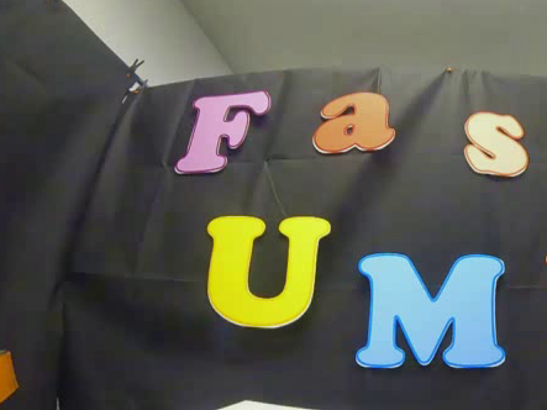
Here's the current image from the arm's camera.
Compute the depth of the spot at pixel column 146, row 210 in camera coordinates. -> around 116.4 cm
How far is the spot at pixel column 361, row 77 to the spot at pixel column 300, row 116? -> around 23.7 cm
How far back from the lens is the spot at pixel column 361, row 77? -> around 115.4 cm
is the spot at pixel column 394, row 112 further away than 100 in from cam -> nope
